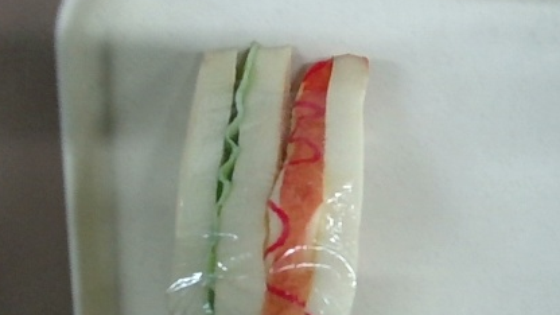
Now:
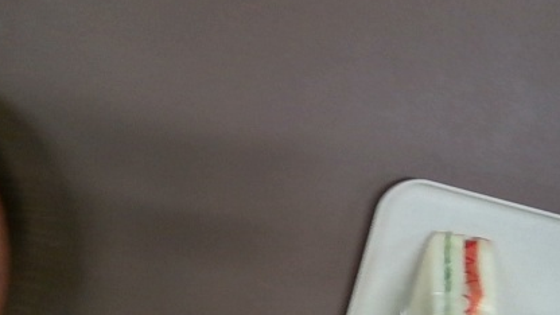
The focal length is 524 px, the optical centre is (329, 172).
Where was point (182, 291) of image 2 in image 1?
out of view
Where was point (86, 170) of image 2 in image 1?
out of view
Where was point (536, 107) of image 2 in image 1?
out of view
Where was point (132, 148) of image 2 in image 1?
out of view
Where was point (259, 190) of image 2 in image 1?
out of view
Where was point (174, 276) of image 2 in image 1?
out of view
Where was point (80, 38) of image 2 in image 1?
out of view
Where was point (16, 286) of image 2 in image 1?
out of view
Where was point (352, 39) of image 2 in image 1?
out of view
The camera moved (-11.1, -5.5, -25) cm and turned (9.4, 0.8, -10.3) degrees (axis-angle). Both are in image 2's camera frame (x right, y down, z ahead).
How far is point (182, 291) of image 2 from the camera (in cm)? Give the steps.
In image 1: out of view, so can't triangulate
Depth by eye: about 42.6 cm
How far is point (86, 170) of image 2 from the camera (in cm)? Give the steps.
In image 1: out of view, so can't triangulate
Depth by eye: about 41.1 cm
